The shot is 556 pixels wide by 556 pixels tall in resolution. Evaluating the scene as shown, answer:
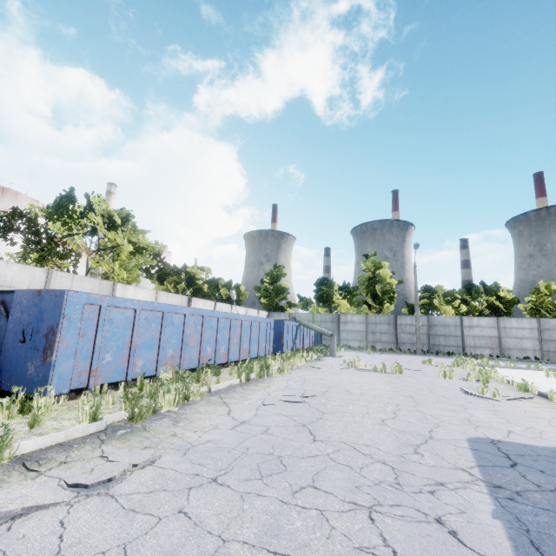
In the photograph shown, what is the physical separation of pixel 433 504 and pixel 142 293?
16.4 meters

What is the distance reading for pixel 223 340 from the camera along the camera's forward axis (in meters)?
11.4

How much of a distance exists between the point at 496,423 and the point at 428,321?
79.0 ft

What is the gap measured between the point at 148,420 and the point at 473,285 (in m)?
35.7

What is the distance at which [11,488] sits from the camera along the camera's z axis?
273 centimetres

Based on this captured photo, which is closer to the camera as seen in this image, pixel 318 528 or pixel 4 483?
pixel 318 528

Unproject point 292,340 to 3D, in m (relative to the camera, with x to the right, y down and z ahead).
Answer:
(1.00, 4.38, 19.31)

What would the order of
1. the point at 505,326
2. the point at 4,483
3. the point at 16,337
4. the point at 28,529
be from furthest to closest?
the point at 505,326 → the point at 16,337 → the point at 4,483 → the point at 28,529

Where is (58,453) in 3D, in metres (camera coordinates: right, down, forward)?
(-2.84, 2.27, 3.60)

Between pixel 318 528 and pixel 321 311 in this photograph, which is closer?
pixel 318 528

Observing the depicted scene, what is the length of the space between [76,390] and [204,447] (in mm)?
3964

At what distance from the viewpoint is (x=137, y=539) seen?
7.30 ft

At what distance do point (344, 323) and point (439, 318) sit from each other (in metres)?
9.19

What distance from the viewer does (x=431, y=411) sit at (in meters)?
6.45

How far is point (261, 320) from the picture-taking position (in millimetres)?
14750

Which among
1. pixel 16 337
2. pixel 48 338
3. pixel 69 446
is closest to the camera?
pixel 69 446

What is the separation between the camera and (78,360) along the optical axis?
598 centimetres

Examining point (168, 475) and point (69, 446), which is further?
point (69, 446)

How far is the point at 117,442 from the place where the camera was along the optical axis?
3992 mm

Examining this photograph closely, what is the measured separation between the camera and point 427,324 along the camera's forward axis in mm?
27438

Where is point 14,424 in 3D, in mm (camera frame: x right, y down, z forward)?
(-4261, 2365, 4492)

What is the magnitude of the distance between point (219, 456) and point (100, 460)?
146 cm

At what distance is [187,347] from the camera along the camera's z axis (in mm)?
9273
